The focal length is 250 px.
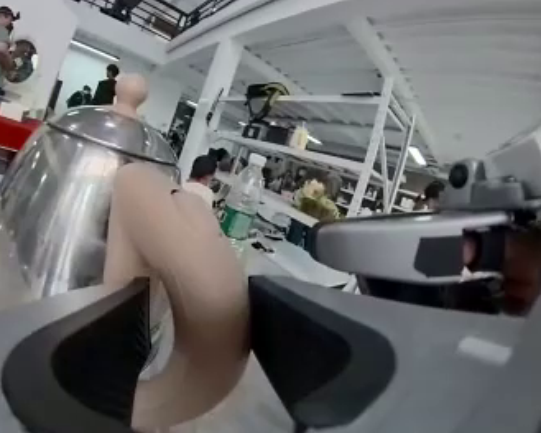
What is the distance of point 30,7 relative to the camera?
4.343 feet

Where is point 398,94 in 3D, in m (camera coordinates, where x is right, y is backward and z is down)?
(1.788, -3.028, -1.514)

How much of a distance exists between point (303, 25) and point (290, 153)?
138.5 cm

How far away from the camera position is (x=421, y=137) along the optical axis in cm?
438.2

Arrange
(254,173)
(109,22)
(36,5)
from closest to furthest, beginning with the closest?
(254,173) → (36,5) → (109,22)

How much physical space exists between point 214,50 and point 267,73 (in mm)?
970

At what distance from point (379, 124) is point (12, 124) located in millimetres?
2057

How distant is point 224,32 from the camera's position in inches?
102.53

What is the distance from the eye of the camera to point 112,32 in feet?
9.96

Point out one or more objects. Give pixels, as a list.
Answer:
- shiny steel kettle (58, 203)

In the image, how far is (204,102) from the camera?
8.730 ft

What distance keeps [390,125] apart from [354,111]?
0.31 metres

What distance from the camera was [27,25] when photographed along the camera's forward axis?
1404 millimetres

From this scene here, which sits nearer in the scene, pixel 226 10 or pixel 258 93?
pixel 258 93

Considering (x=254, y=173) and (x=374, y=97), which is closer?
(x=254, y=173)

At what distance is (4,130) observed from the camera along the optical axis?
2.406 feet

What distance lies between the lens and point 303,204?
1.80 meters

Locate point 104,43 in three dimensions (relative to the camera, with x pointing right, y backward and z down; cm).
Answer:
(-304.3, -322.6, -323.3)
